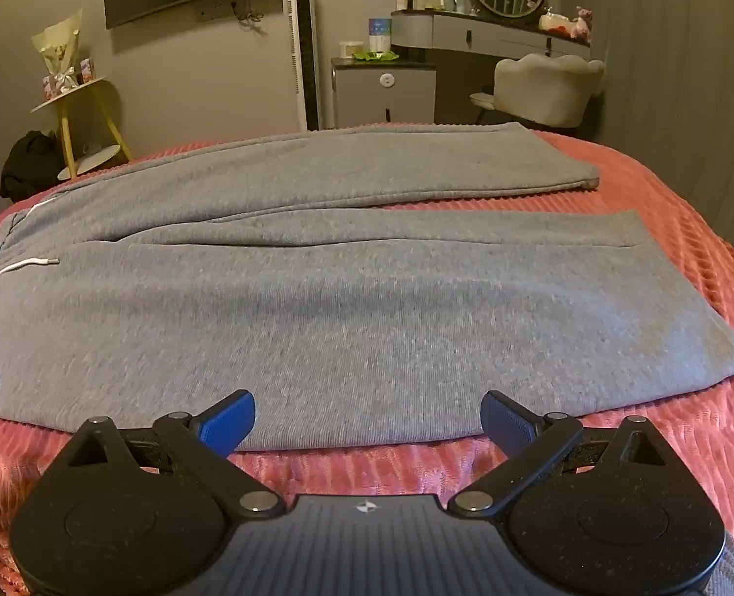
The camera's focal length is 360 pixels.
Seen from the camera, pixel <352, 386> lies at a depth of 0.7 ft.
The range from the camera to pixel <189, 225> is 1.1 ft.
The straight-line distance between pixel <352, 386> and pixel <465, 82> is 5.1 ft.
